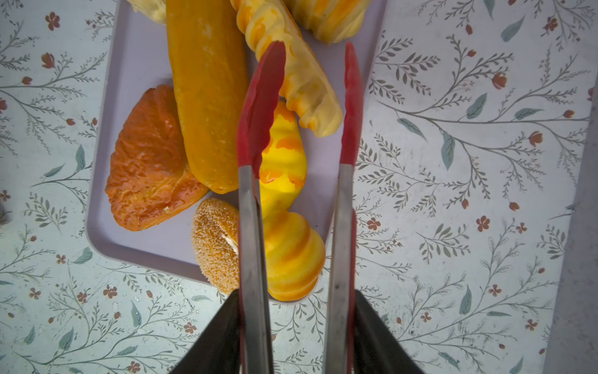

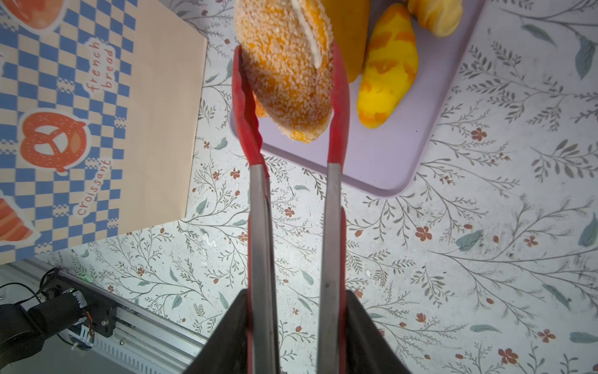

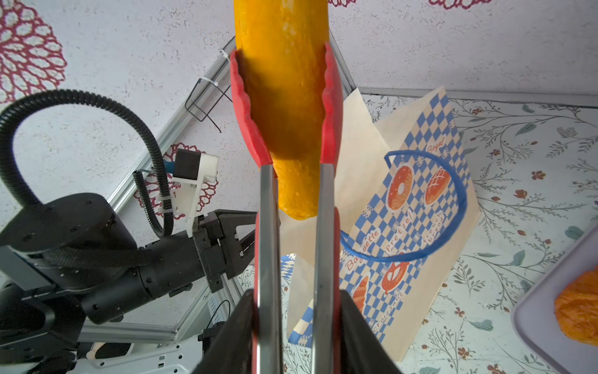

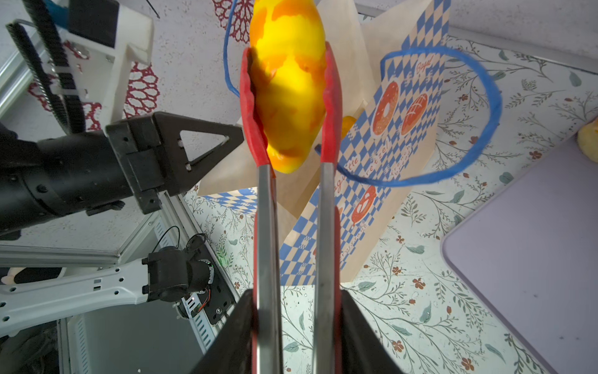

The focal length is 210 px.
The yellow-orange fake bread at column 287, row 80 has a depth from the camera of 11.6 cm.
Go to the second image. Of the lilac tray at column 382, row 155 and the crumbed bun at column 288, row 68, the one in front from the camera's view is the crumbed bun.
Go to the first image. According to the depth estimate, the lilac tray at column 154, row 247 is 24.6 cm from the camera.
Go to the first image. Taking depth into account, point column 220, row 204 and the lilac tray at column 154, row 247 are 10.8 cm apart.
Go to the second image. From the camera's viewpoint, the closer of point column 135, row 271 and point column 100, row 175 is point column 100, row 175.
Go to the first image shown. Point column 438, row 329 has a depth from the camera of 26.2 cm.
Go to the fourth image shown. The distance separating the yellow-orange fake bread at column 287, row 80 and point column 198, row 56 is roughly 53.3 cm.
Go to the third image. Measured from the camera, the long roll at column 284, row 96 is 11.9 cm away.
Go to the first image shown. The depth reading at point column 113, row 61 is 21.8 cm.
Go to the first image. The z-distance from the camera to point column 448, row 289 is 25.6 cm.
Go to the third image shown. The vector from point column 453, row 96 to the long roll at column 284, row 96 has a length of 58.1 cm.
